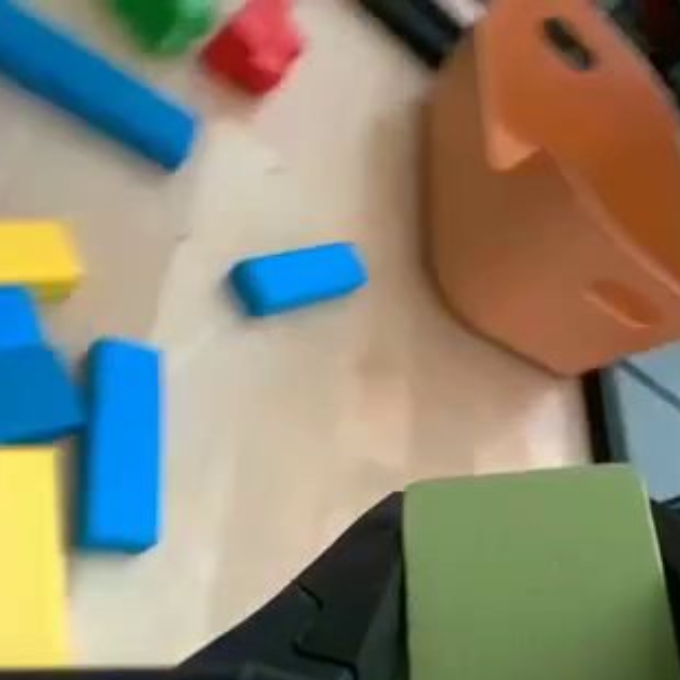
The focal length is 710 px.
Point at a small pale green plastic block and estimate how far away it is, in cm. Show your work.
Position in the image: (538, 613)
Edges: (407, 627), (667, 606)
Size in the image = sqrt((667 - 407)^2 + (627 - 606)^2) = 261 px
Physical size ≈ 2.9 cm
Distance = focal length * physical size / size in the image = 710 * 2.9 / 261 = 7.9 cm
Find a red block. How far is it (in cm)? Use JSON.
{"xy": [251, 53], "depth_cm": 37.5}
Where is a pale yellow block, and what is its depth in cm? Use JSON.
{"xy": [16, 580], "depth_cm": 20.8}
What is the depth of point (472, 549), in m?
0.083
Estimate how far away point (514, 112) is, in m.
0.583
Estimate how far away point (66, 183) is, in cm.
29.2
